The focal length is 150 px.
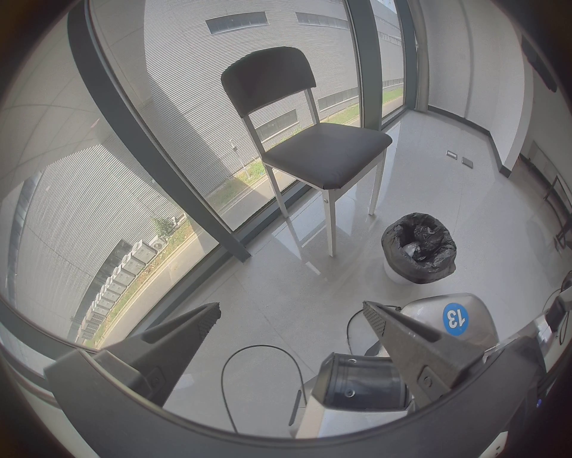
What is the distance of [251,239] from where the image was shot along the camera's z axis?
88.1cm

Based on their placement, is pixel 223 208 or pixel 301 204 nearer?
pixel 223 208

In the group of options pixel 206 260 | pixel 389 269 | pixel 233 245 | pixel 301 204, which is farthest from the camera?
pixel 301 204

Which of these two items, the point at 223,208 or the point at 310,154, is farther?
the point at 223,208

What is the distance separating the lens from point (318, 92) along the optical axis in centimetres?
73.2

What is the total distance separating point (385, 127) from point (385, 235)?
1.559 metres

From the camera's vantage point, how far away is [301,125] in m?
0.720

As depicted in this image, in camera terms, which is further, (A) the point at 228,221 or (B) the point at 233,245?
(A) the point at 228,221

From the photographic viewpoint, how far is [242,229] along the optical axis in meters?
0.879

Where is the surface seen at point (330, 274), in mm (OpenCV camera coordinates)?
(204, 201, 669)

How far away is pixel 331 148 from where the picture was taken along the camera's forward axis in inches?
17.63

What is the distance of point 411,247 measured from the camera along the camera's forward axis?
1.548 feet

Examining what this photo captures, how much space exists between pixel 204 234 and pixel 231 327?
0.494 m

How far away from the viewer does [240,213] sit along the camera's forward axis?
852 mm

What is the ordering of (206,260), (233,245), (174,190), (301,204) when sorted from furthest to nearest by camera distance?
1. (301,204)
2. (206,260)
3. (233,245)
4. (174,190)

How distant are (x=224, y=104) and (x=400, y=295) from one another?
3.548 ft

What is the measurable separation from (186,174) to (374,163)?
2.432 feet

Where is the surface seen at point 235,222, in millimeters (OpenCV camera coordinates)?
(-290, -43, 860)

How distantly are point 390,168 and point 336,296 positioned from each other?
97.2 centimetres

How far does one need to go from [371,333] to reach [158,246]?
3.360 ft

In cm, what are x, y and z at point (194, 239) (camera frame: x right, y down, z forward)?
(-48.4, 5.0, 74.0)

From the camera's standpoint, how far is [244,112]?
1.463 ft

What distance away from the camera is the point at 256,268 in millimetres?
780
